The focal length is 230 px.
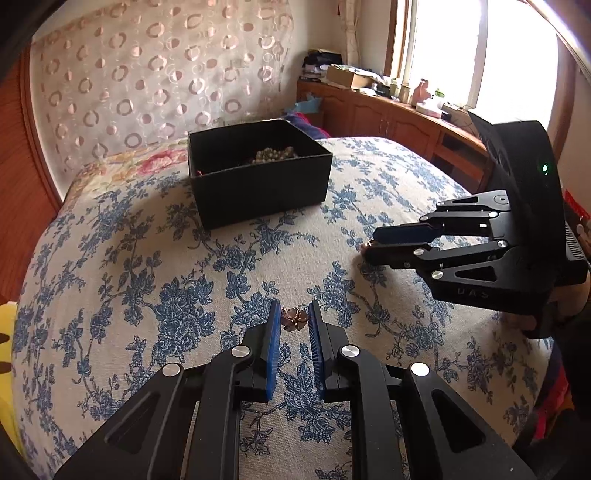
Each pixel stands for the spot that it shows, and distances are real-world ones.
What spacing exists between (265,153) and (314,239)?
140 mm

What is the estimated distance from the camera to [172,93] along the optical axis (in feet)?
4.378

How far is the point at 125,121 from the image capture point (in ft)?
4.097

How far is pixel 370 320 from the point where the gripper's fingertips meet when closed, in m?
0.058

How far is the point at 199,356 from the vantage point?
0.407 ft

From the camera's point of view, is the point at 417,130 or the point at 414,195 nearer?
the point at 414,195

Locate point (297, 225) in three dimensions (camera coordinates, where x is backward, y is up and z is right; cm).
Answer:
(-21.0, 2.4, 0.2)

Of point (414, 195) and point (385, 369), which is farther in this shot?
point (414, 195)

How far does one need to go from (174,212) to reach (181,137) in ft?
6.404

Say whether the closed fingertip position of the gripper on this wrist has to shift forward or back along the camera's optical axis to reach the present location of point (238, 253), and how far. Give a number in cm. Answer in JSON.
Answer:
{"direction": "forward", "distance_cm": 5.3}

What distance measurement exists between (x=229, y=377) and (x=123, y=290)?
0.151m

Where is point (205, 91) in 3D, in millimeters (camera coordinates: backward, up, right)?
(-1484, 1367, -764)

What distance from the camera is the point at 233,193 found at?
18.2 cm

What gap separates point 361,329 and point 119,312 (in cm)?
18.4

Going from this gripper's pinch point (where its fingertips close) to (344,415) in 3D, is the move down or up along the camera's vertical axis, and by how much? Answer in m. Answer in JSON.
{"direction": "down", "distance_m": 0.061}

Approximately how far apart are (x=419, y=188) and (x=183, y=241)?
307 mm

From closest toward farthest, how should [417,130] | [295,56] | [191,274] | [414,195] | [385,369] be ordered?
1. [385,369]
2. [191,274]
3. [414,195]
4. [417,130]
5. [295,56]

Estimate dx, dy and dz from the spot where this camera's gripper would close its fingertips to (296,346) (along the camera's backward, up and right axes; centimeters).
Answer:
(-0.5, -2.5, 0.1)

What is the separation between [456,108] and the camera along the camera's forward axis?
41.39 inches

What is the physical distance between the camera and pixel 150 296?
0.487 feet

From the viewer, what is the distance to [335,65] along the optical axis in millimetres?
1391

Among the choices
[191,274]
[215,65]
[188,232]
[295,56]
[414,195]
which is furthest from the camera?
[295,56]

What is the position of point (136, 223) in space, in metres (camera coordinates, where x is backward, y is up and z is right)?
(-0.202, 0.030, -0.172)

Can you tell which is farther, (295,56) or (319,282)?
(295,56)

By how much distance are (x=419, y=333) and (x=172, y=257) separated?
20.8 centimetres

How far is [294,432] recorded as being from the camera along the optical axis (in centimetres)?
9.7

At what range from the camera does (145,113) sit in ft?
4.338
